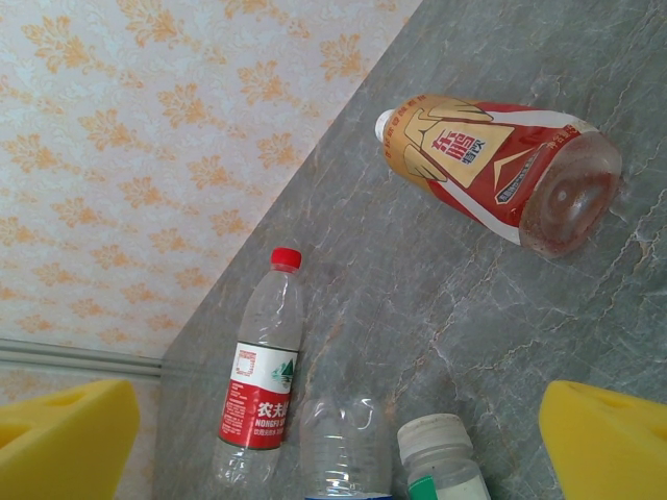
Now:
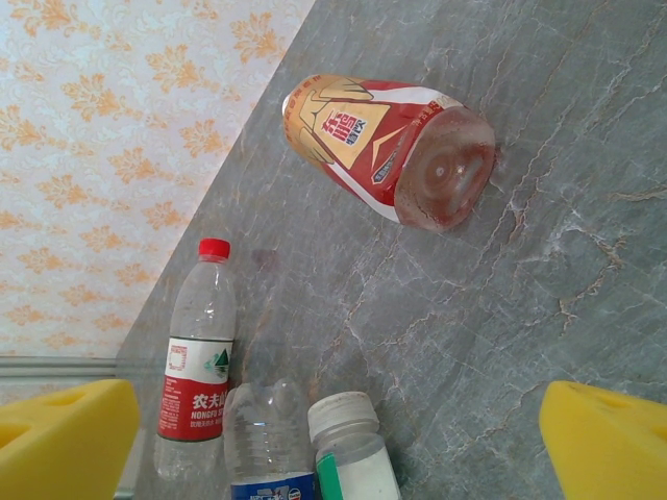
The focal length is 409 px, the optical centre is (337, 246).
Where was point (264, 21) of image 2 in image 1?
[352, 42]
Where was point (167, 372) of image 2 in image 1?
[233, 376]
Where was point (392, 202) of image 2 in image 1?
[516, 223]
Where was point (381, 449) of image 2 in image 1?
[477, 477]
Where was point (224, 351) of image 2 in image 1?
[291, 361]
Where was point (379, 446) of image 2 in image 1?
[474, 473]
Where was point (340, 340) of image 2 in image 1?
[423, 360]
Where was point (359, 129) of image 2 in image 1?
[477, 149]
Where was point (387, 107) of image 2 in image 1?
[510, 129]
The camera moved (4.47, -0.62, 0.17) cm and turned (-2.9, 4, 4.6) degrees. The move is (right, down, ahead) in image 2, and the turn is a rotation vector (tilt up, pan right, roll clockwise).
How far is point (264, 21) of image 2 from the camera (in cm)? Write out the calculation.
Match in image 1: (352, 42)
Lens distortion: small
Corrected for the turn = (352, 42) rotated by (2.9, -4, -4.6) degrees = (306, 16)
Shift in x = 306 - 264 = 42 px
Pixels from centre = 306 - 337 = -31 px
Depth = (focal length · move right - pixels from centre · move ahead) / shift = (409 · 4.47 - (-31) · 0.17) / 42 = (1828.23 - (-5.27)) / 42 = 1833.5 / 42 = 43.7 cm
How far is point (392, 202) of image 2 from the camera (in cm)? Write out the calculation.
Match in image 1: (516, 223)
Lens distortion: small
Corrected for the turn = (516, 223) rotated by (2.9, -4, -4.6) degrees = (481, 190)
Shift in x = 481 - 392 = 89 px
Pixels from centre = 481 - 337 = 144 px
Depth = (focal length · move right - pixels from centre · move ahead) / shift = (409 · 4.47 - 144 · 0.17) / 89 = (1828.23 - 24.48) / 89 = 1803.75 / 89 = 20.3 cm
